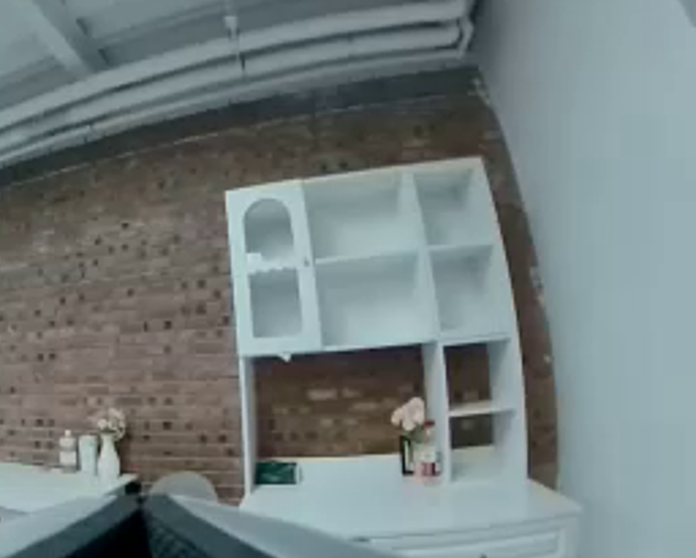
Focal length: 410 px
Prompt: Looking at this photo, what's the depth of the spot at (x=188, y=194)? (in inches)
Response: 75.4 in

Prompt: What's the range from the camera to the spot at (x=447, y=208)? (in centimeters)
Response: 194.4 cm

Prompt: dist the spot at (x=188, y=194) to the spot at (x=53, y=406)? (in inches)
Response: 51.7 in

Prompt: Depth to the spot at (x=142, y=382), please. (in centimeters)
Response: 170.7 cm

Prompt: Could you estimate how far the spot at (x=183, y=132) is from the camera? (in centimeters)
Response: 198.7 cm

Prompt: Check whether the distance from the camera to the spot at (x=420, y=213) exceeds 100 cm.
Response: Yes

